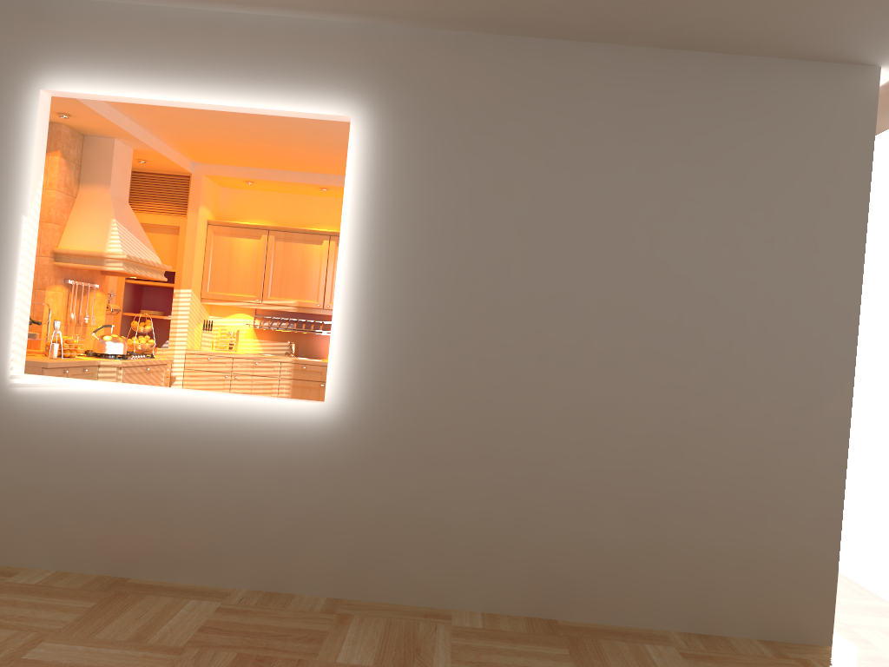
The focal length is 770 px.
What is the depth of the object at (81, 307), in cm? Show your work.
Edges: (84, 282), (79, 323)
Physical size ≈ 32.9 cm
Apparent size = √((84 - 79)² + (323 - 282)²) = 41 px
Depth = focal length · physical size / apparent size = 770 · 32.9 / 41 = 617.9 cm
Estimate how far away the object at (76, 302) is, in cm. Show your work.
Edges: (77, 282), (75, 322)
Physical size ≈ 31.7 cm
Apparent size = √((77 - 75)² + (322 - 282)²) = 40 px
Depth = focal length · physical size / apparent size = 770 · 31.7 / 40 = 610.2 cm
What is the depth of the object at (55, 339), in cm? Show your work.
Edges: (59, 320), (54, 359)
Physical size ≈ 26.8 cm
Apparent size = √((59 - 54)² + (359 - 320)²) = 39 px
Depth = focal length · physical size / apparent size = 770 · 26.8 / 39 = 529.1 cm
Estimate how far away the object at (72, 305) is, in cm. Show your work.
Edges: (74, 282), (72, 322)
Physical size ≈ 31.4 cm
Apparent size = √((74 - 72)² + (322 - 282)²) = 40 px
Depth = focal length · physical size / apparent size = 770 · 31.4 / 40 = 604.5 cm
